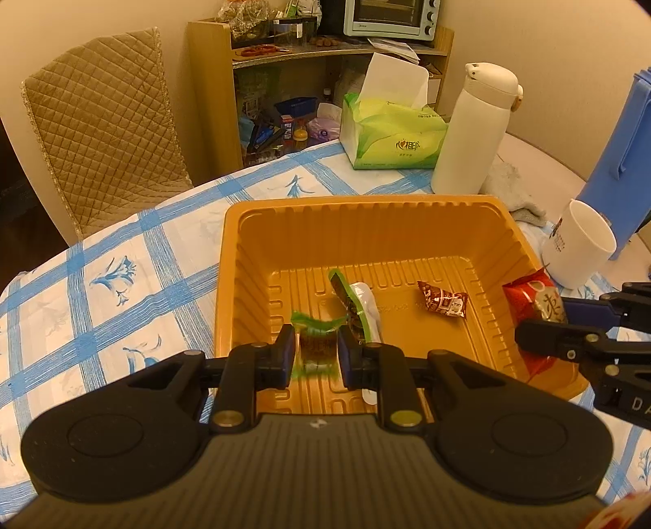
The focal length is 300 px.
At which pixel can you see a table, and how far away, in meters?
(122, 260), 0.284 meters

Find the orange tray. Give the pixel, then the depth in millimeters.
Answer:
[252, 228], 253 millimeters

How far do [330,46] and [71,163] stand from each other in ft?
2.77

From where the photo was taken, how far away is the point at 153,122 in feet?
2.44

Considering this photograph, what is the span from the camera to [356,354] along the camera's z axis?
101mm

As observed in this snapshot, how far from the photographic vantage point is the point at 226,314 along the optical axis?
186 mm

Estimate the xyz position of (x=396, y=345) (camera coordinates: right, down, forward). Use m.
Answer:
(0.067, 0.075, 0.244)

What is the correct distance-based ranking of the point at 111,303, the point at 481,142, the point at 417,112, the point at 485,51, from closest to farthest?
the point at 111,303 → the point at 481,142 → the point at 417,112 → the point at 485,51

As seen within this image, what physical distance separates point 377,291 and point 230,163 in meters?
0.78

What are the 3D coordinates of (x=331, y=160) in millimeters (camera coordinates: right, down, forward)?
(19, -135, 411)

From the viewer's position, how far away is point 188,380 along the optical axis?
7.5cm

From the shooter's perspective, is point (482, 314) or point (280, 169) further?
point (280, 169)

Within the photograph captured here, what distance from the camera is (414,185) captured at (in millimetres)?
389

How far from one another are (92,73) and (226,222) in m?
0.77

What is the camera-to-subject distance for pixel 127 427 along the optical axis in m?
0.05

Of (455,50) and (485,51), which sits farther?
(455,50)

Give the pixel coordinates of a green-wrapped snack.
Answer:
(315, 345)

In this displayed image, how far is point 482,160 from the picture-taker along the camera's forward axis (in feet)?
1.03

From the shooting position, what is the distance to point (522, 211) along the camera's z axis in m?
0.35

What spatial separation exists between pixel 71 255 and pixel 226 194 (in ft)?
0.72
